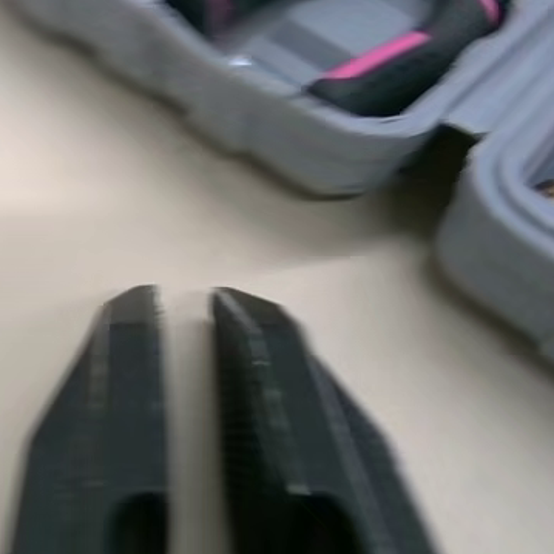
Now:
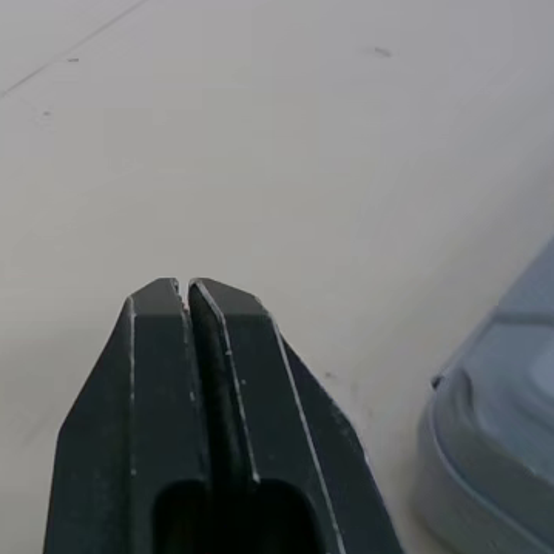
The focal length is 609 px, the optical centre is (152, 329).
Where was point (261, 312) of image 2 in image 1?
on the gripper
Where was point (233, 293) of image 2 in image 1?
on the gripper
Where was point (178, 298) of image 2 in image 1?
on the gripper
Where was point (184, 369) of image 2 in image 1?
on the gripper
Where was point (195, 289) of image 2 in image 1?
on the gripper
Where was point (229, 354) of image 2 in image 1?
on the gripper
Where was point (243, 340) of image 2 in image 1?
on the gripper
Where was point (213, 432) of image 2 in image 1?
on the gripper
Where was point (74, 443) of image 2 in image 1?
on the gripper
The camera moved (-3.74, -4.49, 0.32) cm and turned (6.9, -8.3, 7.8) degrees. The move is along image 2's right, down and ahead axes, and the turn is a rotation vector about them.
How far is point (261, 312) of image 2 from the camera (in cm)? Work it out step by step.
Match in image 1: it moves with the camera, so can't triangulate
Estimated depth: about 7.7 cm
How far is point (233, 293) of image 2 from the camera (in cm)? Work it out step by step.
Match in image 1: it moves with the camera, so can't triangulate
Estimated depth: about 8.3 cm
